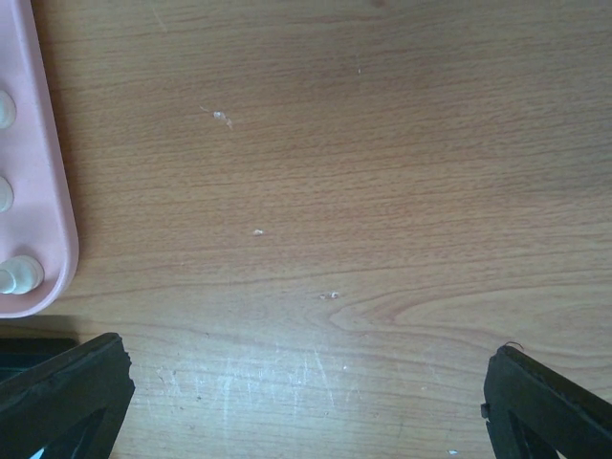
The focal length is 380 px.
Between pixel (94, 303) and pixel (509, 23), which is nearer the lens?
Pixel (509, 23)
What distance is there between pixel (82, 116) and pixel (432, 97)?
~13.6 centimetres
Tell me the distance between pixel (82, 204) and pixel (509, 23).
~17.7 centimetres
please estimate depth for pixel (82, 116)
~15.0 centimetres
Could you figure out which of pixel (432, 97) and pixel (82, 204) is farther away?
Pixel (82, 204)
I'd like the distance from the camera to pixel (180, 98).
~14.3 centimetres
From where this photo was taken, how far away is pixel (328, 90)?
~13.6 centimetres
